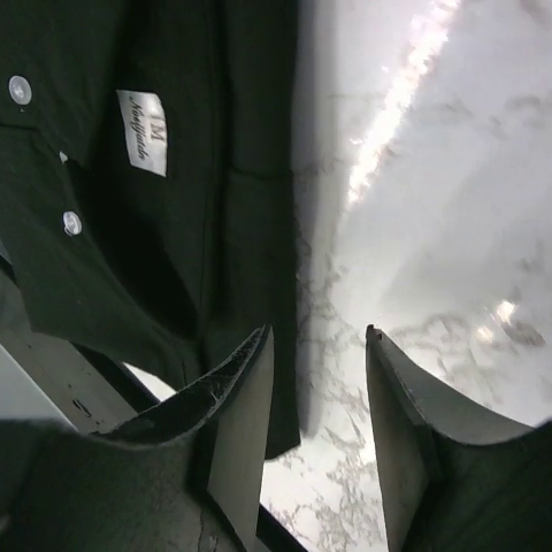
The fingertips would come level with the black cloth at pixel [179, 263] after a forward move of 54 millimeters.
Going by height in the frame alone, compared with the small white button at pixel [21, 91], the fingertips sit lower.
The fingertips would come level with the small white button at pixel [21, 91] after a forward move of 113 millimeters.
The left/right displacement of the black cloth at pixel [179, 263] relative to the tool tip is 62 millimeters left.
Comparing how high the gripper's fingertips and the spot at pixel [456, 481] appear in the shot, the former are higher.
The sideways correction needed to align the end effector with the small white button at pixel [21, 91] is 134 millimeters left.
